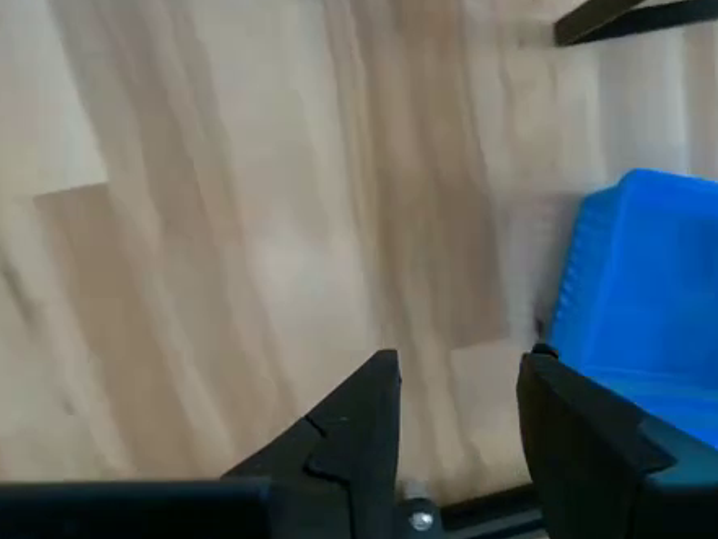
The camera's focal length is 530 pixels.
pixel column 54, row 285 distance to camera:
0.246 metres.
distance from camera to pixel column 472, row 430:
0.276 metres.
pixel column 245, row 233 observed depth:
0.247 metres.
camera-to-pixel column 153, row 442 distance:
0.265 metres.
